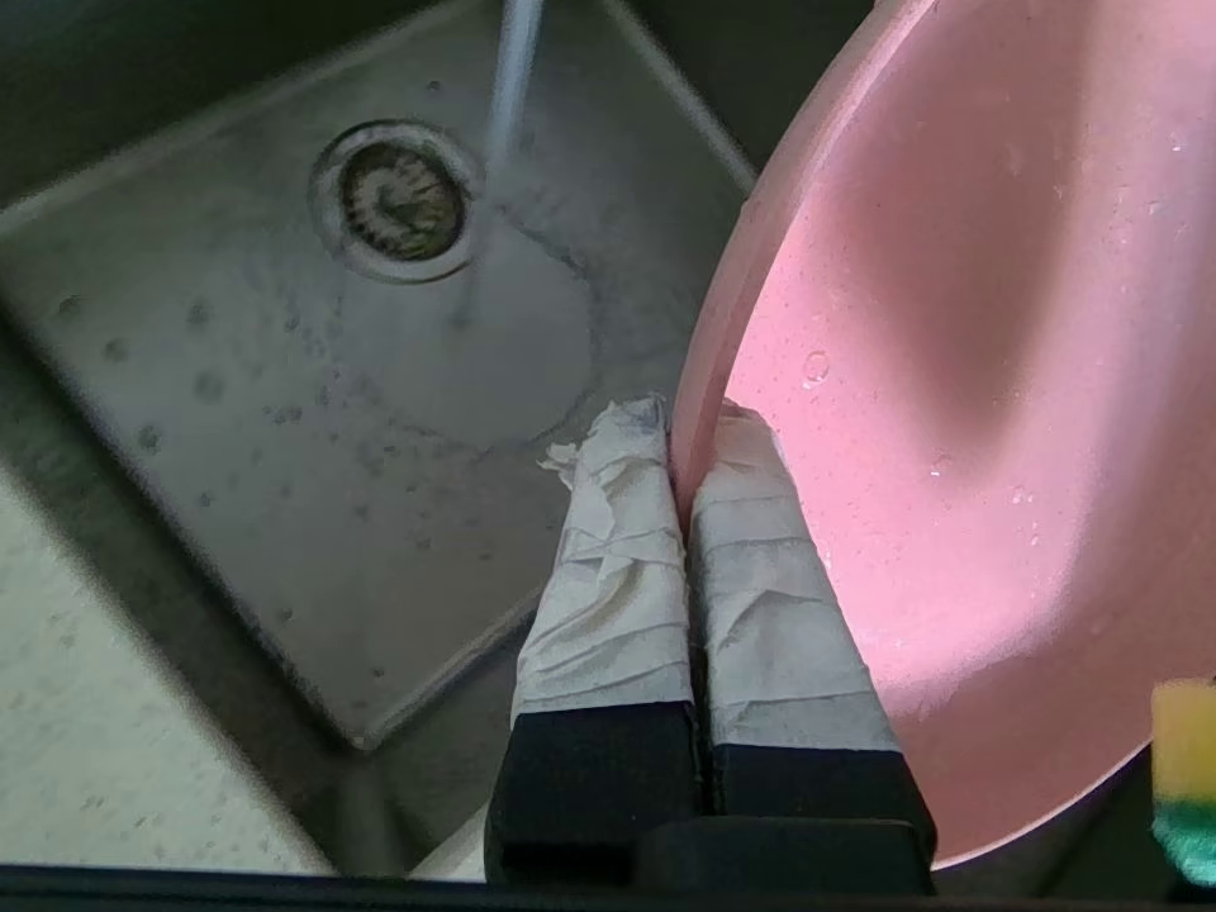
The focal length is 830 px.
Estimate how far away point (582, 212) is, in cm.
62.3
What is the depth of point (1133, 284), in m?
0.18
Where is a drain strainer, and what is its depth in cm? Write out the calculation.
Position in the image: (398, 175)
Edges: (312, 188), (467, 211)
Size in pixels = sqrt((467 - 312)^2 + (211 - 188)^2) = 157 px
Physical size ≈ 10.6 cm
Distance = focal length * physical size / size in pixels = 830 * 10.6 / 157 = 56.0 cm
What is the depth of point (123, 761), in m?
0.26
